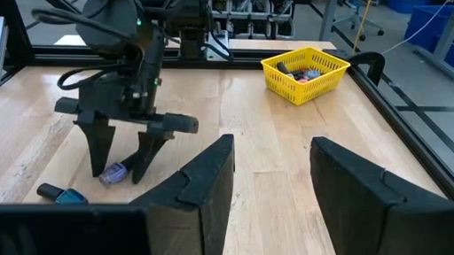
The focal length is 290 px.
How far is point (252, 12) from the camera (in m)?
2.389
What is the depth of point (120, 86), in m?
0.316
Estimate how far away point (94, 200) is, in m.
0.341
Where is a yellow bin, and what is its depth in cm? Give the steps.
Location: (309, 57)
Opposite edges: (268, 86), (346, 62)
Size in pixels = sqrt((346 - 268)^2 + (86 - 62)^2) = 82 px
Real size ≈ 17.2 cm
Depth = focal length * real size / size in pixels = 290 * 17.2 / 82 = 60.8 cm
